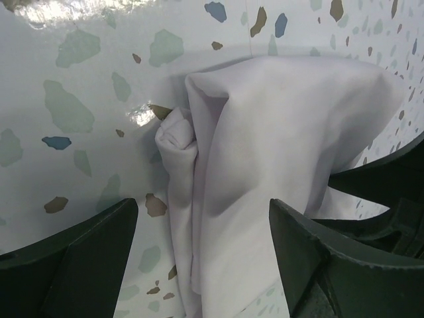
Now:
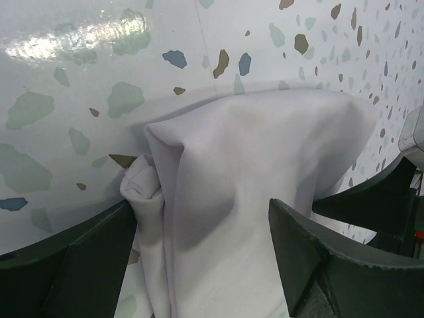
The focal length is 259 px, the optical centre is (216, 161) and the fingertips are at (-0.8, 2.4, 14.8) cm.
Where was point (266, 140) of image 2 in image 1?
[296, 104]
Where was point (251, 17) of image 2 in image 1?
out of view
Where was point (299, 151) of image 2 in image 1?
[325, 120]
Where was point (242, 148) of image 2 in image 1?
[274, 109]
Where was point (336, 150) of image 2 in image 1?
[359, 124]
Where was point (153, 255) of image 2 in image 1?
[180, 210]
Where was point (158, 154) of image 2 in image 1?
[197, 106]
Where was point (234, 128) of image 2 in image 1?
[268, 87]
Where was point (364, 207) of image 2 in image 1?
[381, 182]
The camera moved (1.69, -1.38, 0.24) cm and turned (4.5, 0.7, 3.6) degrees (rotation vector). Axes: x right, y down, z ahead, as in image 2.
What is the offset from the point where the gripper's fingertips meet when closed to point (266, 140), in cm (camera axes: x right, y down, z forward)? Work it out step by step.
Match in image 1: (296, 104)
Lens distortion: small
Corrected for the turn = (296, 104) rotated by (-4.5, -0.7, -3.6) degrees = (288, 120)
Shift in x = 288 − 266 = 22 px
Pixels from centre = 288 − 216 = 72 px
Depth = (focal length × move right − pixels from centre × move ahead) / shift = (259 × 1.69 − 72 × 0.24) / 22 = (437.71 − 17.28) / 22 = 420.43 / 22 = 19.1 cm
Right of the camera = (x − centre x) × depth / focal length = (266 − 216) × 19.1 / 259 = 3.7 cm
Down from the camera = (y − centre y) × depth / focal length = (140 − 161) × 19.1 / 259 = -1.5 cm
Offset = (right, down, depth) − fingertips = (3.7, -1.5, 19.1) − (-0.8, 2.4, 14.8) = (4.5, -3.9, 4.3) cm
Between the fingers? no
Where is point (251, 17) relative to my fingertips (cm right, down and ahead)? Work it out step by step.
Match in image 1: out of view, so can't triangulate
Depth ≈ 17.7 cm
Right of the camera = (x − centre x) × depth / focal length = (251 − 216) × 17.7 / 259 = 2.4 cm
Down from the camera = (y − centre y) × depth / focal length = (17 − 161) × 17.7 / 259 = -9.8 cm
Offset = (right, down, depth) − fingertips = (2.4, -9.8, 17.7) − (-0.8, 2.4, 14.8) = (3.2, -12.2, 2.9) cm
Between the fingers? no
